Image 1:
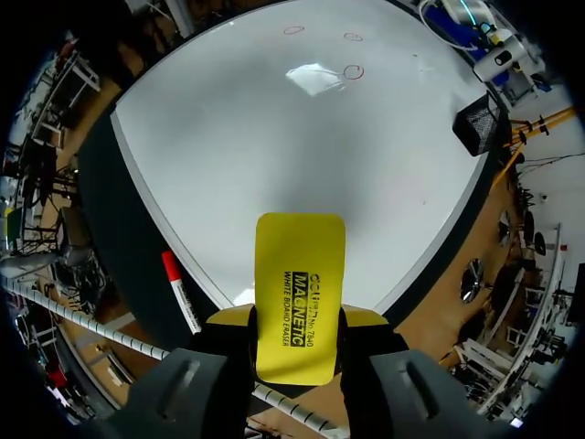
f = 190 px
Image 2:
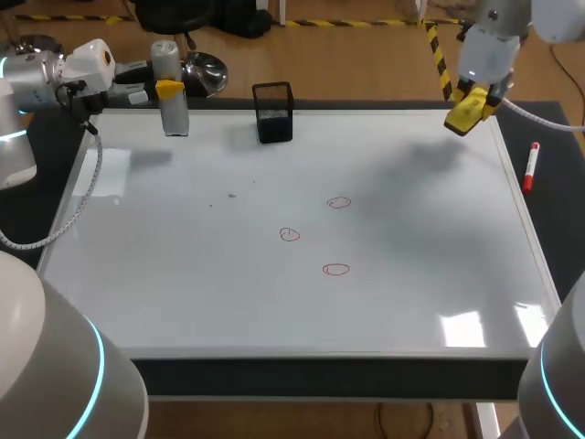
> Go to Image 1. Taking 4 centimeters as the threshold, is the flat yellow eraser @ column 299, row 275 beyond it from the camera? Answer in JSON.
{"answer": true}
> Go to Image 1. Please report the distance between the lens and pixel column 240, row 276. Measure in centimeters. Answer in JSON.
{"answer_cm": 20.3}
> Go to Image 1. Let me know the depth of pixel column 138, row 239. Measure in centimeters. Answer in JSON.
{"answer_cm": 20.1}
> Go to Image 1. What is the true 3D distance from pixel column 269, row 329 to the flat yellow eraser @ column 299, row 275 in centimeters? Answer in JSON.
{"answer_cm": 3.3}
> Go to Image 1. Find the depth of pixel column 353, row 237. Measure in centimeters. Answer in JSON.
{"answer_cm": 21.1}
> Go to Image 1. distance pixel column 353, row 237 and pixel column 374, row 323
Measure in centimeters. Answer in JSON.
{"answer_cm": 14.1}
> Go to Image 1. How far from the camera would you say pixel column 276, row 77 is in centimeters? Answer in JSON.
{"answer_cm": 21.4}
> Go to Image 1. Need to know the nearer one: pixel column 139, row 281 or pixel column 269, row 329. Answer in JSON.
{"answer": "pixel column 269, row 329"}
